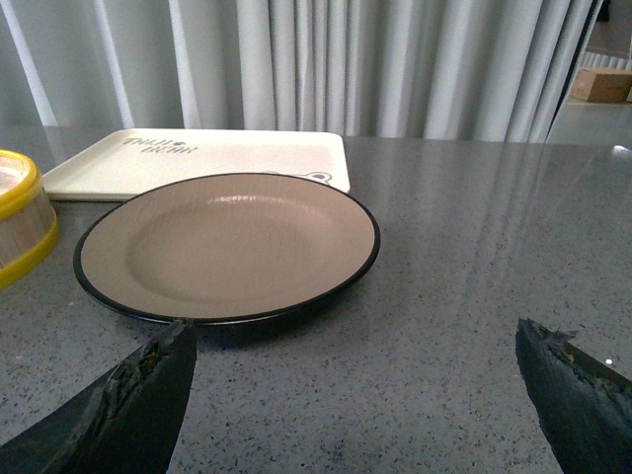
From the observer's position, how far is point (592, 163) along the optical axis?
61.9 cm

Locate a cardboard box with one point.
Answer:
(604, 83)

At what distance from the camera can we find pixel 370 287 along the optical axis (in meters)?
0.325

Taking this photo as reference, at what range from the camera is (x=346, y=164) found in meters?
0.547

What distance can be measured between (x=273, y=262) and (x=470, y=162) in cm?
43.2

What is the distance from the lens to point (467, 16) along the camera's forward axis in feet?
1.990

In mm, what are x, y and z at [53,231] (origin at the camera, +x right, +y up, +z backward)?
(-252, 10, -374)

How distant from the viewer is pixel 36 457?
2.30 inches

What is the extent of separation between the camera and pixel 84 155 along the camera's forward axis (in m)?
0.566

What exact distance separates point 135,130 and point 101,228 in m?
0.453

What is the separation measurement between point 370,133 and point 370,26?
18.2 cm

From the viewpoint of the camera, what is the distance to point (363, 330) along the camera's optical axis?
0.281m

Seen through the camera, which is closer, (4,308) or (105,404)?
(105,404)

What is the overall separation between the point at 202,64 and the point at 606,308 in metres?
0.647

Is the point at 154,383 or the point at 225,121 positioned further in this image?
the point at 225,121

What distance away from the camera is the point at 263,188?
1.273 ft

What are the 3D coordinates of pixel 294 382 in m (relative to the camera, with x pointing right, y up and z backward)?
(-0.013, -0.086, -0.240)

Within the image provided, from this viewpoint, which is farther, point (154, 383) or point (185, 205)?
point (185, 205)
